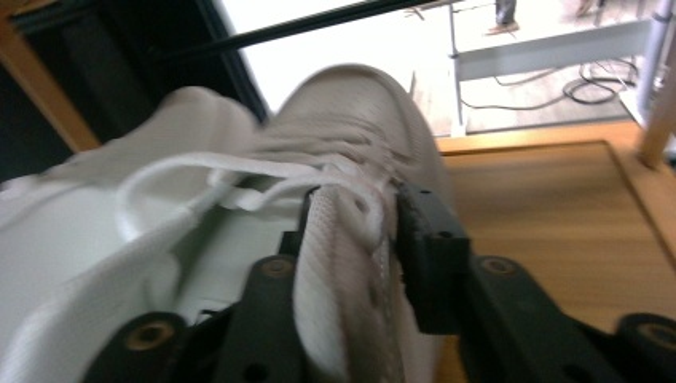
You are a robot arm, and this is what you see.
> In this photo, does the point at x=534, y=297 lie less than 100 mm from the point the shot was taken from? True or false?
True.
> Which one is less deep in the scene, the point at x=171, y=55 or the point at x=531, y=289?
The point at x=531, y=289.
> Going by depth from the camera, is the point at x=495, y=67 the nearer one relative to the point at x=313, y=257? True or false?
False.
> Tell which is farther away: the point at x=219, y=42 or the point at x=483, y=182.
The point at x=219, y=42.
